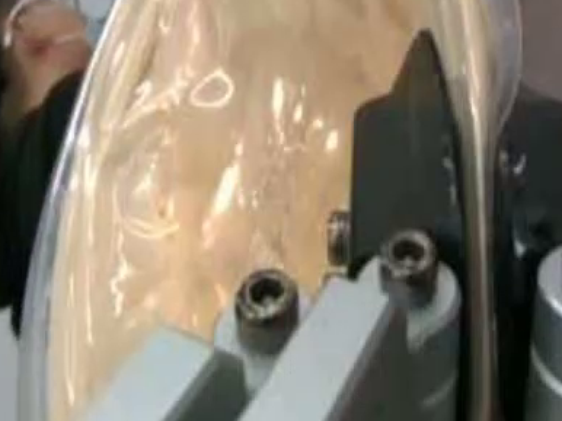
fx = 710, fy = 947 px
Compare the depth of the surface at (275,338) and the surface at (107,80); which is closer to the camera?
The surface at (275,338)
Compare the depth of the surface at (433,35) and the surface at (169,242); which is closer to the camera?
The surface at (433,35)
Compare the depth of the surface at (108,114) and the surface at (305,140); which is closer to the camera?
The surface at (305,140)
how far away is the surface at (220,162) from the camera in this shot
~8.2 inches
what's the real distance the surface at (169,242) to the surface at (305,140)
~1.9 inches
How distant is the surface at (108,114) from the surface at (220,162)?
~1.6 inches
